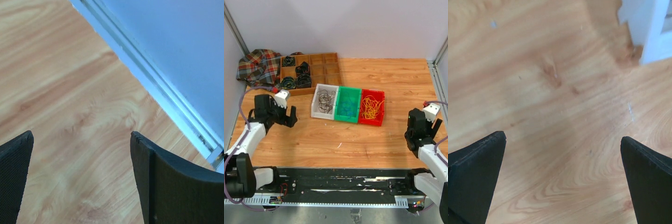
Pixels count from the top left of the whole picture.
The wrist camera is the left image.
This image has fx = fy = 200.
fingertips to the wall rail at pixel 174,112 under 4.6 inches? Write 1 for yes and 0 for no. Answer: 0
